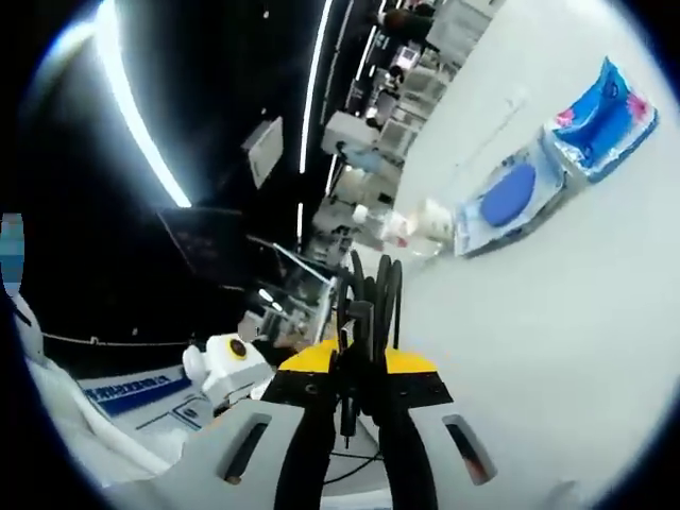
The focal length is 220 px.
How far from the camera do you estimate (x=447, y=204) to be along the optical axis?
44.8cm

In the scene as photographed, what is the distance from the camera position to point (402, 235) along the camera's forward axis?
401mm

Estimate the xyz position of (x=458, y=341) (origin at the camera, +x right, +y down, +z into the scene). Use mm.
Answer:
(141, 122, 256)

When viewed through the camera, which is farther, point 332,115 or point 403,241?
point 332,115

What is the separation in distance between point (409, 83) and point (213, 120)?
2459 millimetres

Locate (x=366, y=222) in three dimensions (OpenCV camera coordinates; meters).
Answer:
(0.027, -0.050, 0.419)

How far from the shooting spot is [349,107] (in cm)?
328.5

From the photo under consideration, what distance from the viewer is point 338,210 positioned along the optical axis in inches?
217.61

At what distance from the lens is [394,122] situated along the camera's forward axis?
257.6 centimetres

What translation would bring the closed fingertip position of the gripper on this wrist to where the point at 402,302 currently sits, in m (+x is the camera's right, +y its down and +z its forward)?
(0.107, 0.069, 0.380)

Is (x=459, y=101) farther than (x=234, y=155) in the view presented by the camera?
No

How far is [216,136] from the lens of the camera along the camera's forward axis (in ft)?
7.455

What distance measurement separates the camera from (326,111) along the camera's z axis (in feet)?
16.044

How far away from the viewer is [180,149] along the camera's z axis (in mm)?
1801

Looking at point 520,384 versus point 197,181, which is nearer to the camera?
point 520,384

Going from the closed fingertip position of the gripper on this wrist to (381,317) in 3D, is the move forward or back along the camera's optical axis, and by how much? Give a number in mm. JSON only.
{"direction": "back", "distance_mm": 23}

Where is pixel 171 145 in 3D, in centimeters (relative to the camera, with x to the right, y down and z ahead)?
(-194.7, -112.5, 164.9)

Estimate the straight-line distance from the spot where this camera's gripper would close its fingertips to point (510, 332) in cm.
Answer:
16.1

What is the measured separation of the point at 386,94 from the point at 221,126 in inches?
97.29

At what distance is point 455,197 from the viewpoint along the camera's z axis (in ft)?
1.390

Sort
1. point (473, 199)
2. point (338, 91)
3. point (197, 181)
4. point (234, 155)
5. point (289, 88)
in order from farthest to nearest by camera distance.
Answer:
point (338, 91), point (289, 88), point (234, 155), point (197, 181), point (473, 199)

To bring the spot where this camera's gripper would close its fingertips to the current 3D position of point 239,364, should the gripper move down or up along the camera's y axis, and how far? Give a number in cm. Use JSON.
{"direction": "down", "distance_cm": 6.2}

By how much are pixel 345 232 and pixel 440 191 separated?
5.076 metres

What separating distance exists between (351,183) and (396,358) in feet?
17.474

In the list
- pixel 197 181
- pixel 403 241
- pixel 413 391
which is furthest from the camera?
pixel 197 181

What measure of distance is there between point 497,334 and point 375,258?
6.895 feet

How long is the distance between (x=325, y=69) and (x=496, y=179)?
215.92 inches
